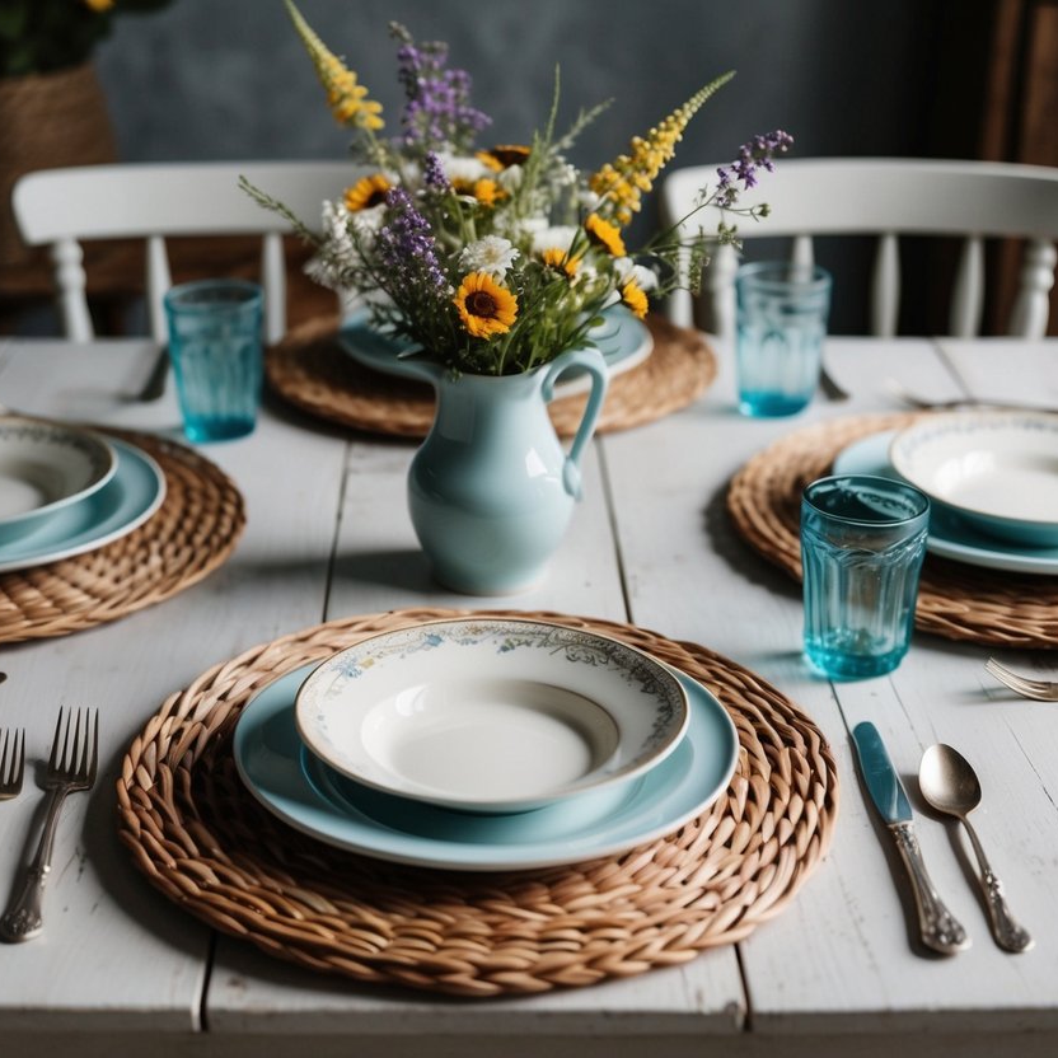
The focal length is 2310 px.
Measured in 3D, the distance from the floral rim bowl at (490, 711) to the blue ceramic dinner plate at (478, 831) is 12 cm.
Looking at the floral rim bowl at (490, 711) and the silver fork at (1012, 405), the camera sits closer to the floral rim bowl.
The estimated depth of the blue ceramic dinner plate at (478, 831) from the camera is 120 cm.
The z-distance from the camera to the round woven placemat at (455, 906) is 118 cm.
The camera sees the spot at pixel (571, 692) at a depth of 131 cm.
The 3D distance between the silver fork at (1012, 405) and the round woven placemat at (455, 906) comes to 84 cm.
Of the spot at pixel (336, 711) and the light blue ceramic pitcher, nearest the camera position is the spot at pixel (336, 711).
